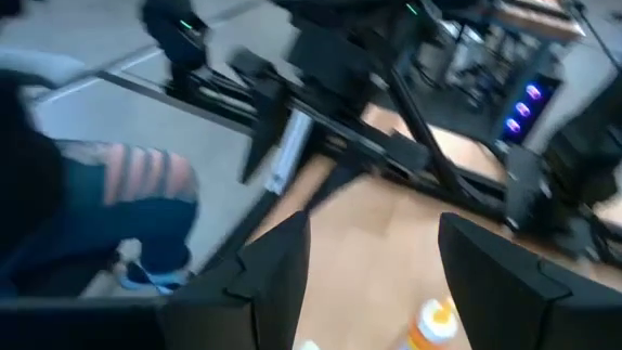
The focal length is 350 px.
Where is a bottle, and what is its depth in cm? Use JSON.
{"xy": [431, 332], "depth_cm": 27.5}
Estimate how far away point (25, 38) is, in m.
2.236
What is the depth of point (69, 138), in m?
1.641
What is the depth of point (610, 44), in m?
3.738
